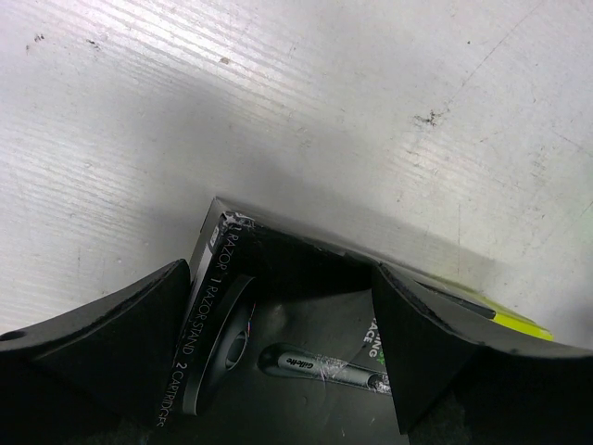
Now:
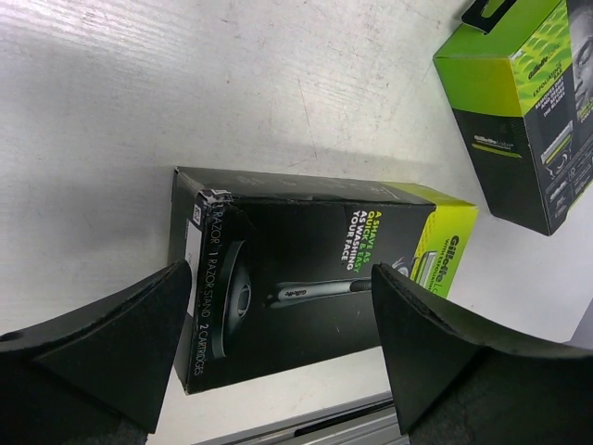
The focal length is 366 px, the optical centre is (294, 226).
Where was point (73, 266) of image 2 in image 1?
hidden
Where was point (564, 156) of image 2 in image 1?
out of view
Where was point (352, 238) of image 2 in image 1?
hidden
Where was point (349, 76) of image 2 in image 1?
[507, 205]
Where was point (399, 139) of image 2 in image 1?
[544, 267]
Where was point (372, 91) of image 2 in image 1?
[527, 220]
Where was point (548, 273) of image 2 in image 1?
out of view
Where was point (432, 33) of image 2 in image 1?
out of view
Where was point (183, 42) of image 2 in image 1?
[371, 166]
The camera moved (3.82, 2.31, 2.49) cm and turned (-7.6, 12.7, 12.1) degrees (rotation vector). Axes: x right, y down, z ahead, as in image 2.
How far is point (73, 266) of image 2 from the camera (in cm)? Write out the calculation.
In image 1: hidden, so can't triangulate
Depth by eye ≈ 17.4 cm
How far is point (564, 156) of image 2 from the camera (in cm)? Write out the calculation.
In image 1: out of view, so can't triangulate
Depth by eye ≈ 26.6 cm
